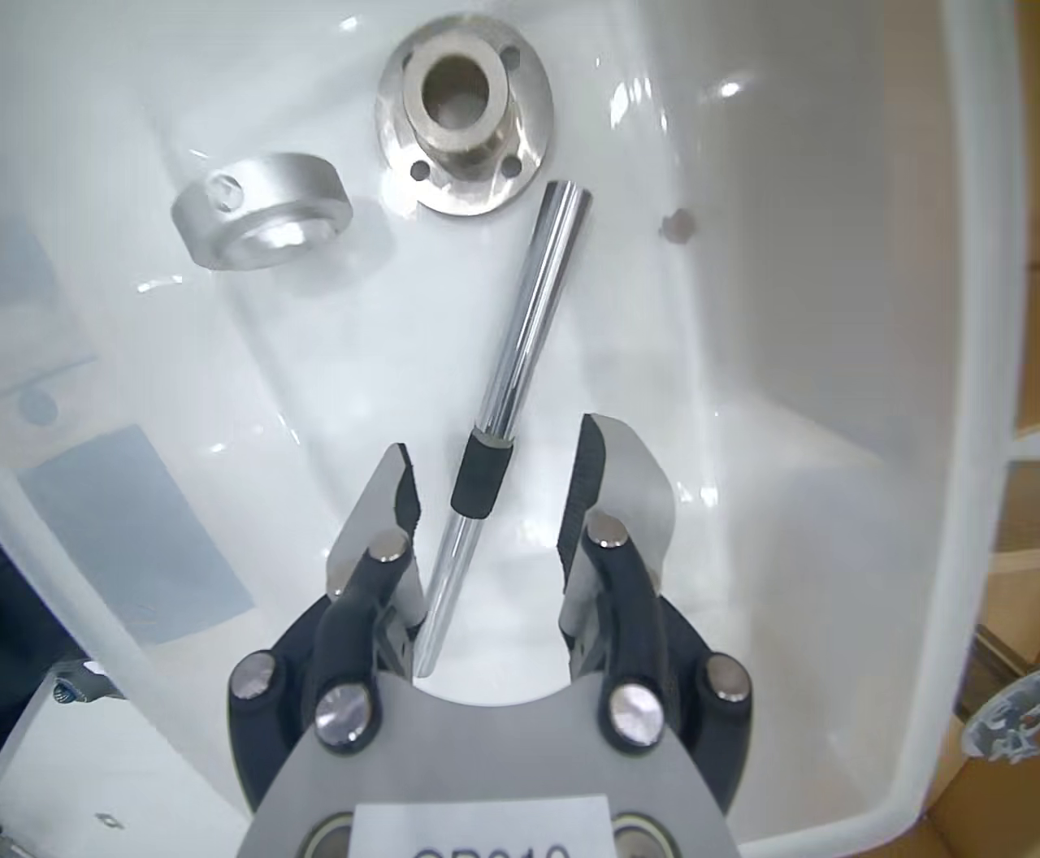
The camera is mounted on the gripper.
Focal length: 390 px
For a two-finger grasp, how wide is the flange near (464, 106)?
My estimate is 63 mm.

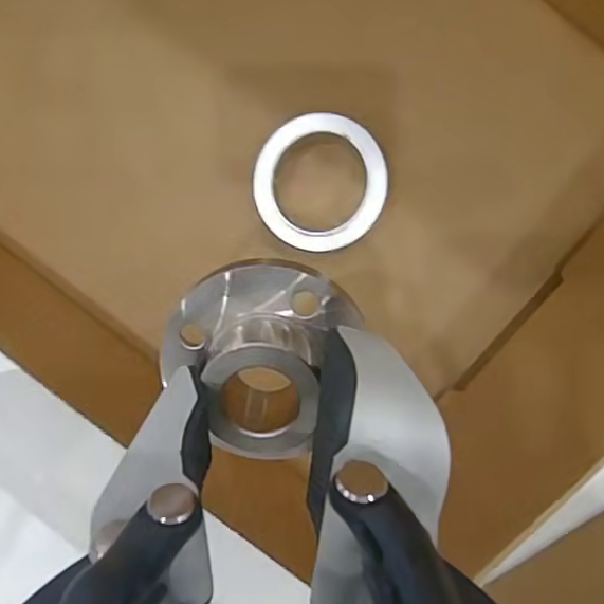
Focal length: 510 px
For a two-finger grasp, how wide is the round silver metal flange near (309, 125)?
My estimate is 52 mm.

